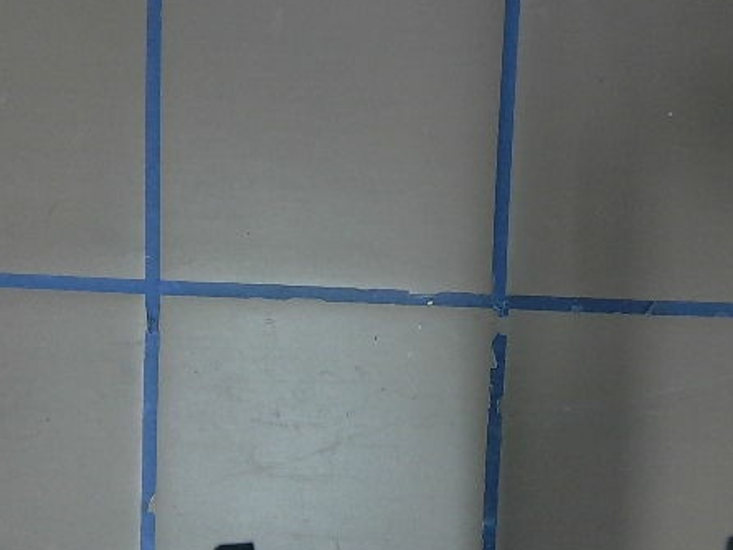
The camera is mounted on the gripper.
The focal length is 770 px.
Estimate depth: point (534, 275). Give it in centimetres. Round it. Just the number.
52
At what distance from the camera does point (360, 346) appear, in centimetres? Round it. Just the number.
53
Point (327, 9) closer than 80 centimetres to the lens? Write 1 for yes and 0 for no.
1
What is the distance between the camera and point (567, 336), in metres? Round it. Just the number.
0.52
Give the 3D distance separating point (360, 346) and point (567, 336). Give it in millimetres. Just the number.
142
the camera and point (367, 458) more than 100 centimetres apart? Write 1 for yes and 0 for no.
0
